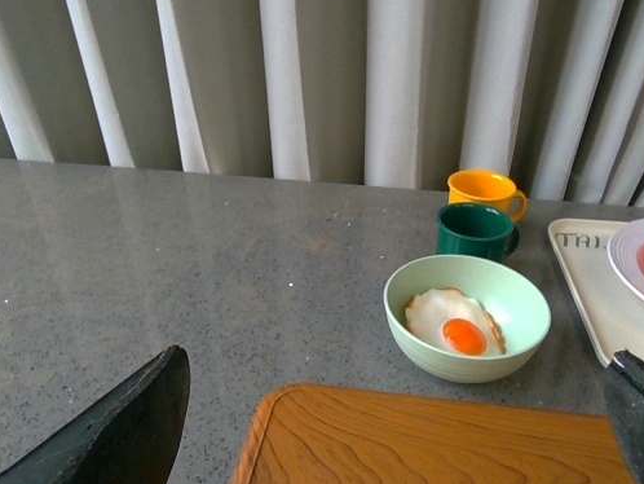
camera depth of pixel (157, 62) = 70.4 cm
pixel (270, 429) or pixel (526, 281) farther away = pixel (526, 281)
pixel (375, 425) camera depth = 35.0 cm
